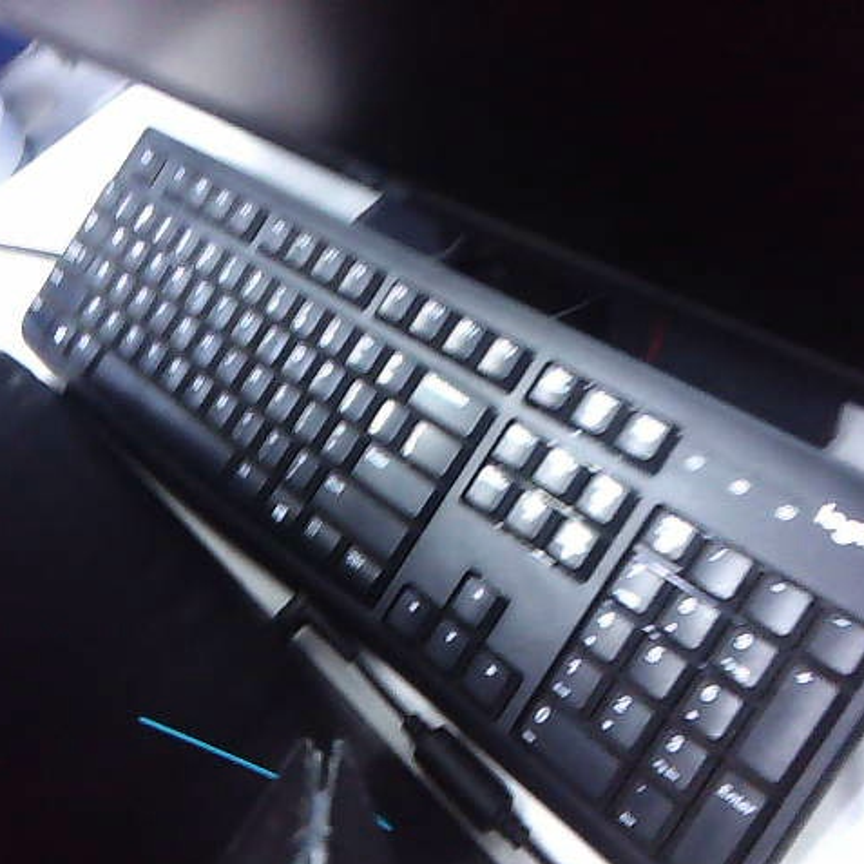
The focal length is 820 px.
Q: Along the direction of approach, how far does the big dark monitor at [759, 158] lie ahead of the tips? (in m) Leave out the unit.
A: 0.111
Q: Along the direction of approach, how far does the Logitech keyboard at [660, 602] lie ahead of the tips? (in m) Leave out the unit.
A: 0.123
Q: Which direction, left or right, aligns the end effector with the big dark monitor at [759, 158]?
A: right
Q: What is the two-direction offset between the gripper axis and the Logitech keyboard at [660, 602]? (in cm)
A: right: 8.5 / down: 9.0
